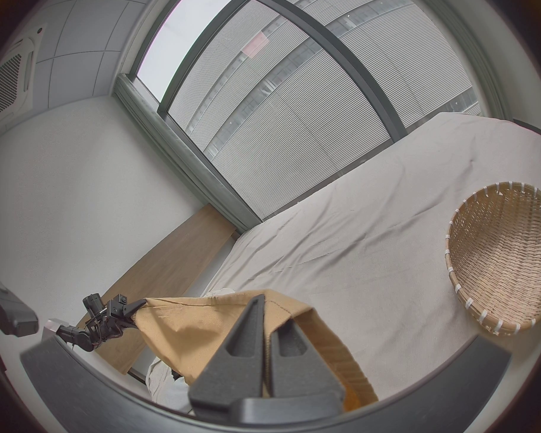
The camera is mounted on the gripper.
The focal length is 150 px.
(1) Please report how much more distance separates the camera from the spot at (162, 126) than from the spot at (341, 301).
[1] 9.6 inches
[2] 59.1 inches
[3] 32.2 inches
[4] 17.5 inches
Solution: [3]
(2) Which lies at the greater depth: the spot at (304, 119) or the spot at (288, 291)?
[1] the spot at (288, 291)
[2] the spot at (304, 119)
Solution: [2]
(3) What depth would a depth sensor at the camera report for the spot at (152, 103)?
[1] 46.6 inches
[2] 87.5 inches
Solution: [1]
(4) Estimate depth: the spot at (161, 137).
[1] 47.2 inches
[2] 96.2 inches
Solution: [1]
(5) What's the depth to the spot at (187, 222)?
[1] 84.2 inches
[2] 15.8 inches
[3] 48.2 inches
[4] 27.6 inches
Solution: [3]
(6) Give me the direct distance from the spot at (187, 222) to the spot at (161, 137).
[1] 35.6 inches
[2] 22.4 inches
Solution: [1]
